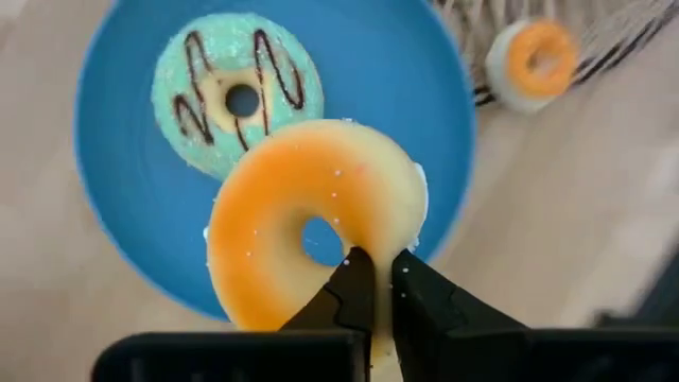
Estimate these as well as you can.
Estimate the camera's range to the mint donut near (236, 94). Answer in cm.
17.5
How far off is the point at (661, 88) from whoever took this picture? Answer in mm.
222
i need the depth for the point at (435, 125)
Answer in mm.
189
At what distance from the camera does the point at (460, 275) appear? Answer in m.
0.225
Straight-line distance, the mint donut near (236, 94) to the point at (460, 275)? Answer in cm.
17.5
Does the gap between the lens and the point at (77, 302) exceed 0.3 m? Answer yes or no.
No.
